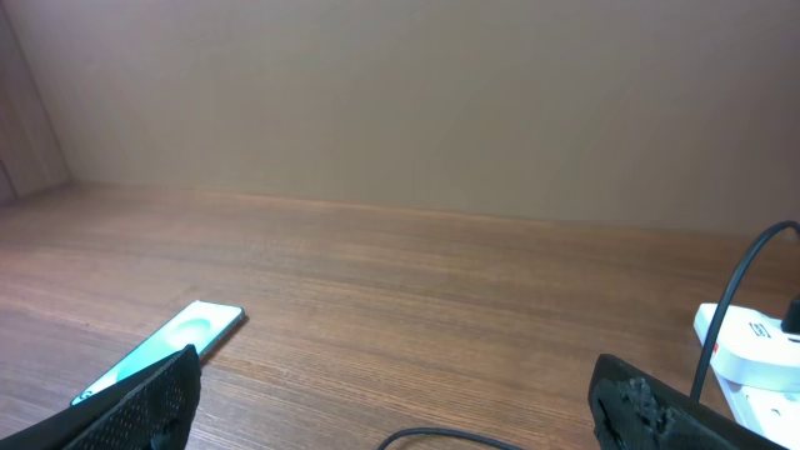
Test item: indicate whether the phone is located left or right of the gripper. left
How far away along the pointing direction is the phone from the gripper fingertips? 10.1 inches
